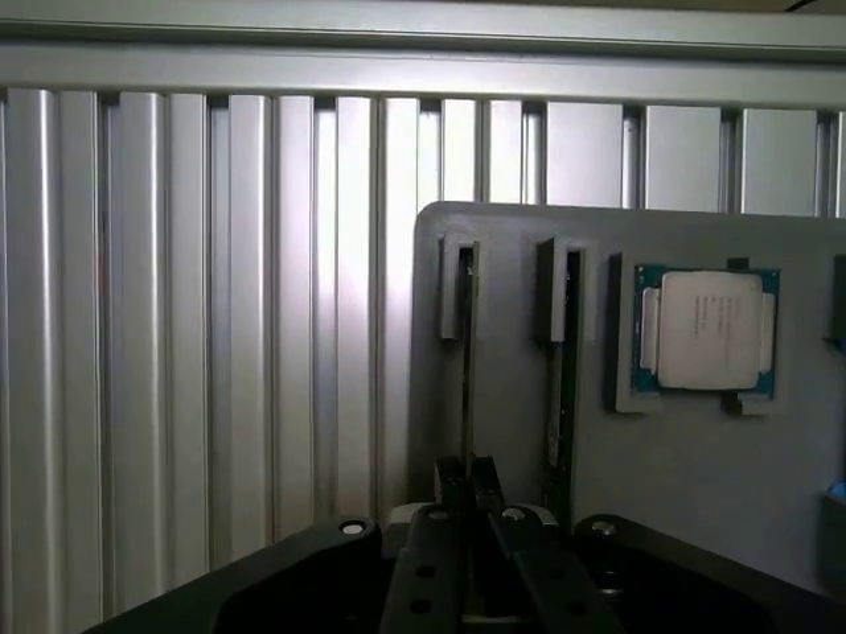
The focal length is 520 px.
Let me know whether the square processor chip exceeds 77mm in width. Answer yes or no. no
